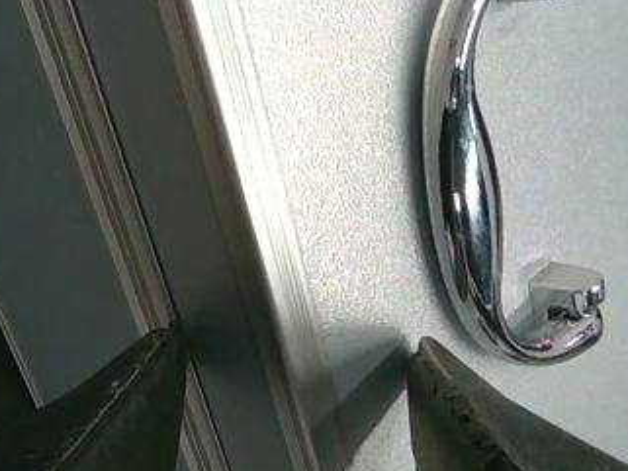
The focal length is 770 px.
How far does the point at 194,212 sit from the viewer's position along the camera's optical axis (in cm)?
12.1

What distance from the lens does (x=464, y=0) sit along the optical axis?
129 mm

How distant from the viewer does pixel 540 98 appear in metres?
0.159

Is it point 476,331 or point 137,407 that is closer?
point 137,407

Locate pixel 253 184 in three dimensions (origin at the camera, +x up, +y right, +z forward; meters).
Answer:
(0.008, -0.009, 0.115)

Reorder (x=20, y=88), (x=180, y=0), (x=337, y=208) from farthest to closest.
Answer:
(x=20, y=88)
(x=337, y=208)
(x=180, y=0)

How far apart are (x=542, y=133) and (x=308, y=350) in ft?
0.236

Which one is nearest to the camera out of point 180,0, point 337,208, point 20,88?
point 180,0

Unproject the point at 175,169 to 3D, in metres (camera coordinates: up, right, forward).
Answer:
(0.010, -0.022, 0.120)

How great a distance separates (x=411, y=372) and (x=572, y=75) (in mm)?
76

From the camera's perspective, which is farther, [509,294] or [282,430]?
[509,294]

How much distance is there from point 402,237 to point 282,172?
3.0 cm

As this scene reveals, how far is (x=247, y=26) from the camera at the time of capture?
0.109 meters

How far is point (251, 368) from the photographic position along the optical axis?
132 millimetres

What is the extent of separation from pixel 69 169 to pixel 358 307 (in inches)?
2.47

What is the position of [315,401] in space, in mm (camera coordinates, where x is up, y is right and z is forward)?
(-29, 0, 131)

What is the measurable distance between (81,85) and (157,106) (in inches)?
0.89

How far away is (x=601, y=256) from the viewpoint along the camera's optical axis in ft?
0.615

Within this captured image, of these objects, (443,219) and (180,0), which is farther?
(443,219)

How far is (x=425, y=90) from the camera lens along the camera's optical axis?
0.133 metres

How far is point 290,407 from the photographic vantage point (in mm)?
130

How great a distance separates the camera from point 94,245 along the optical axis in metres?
0.157

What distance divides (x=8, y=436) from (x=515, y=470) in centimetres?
5.9
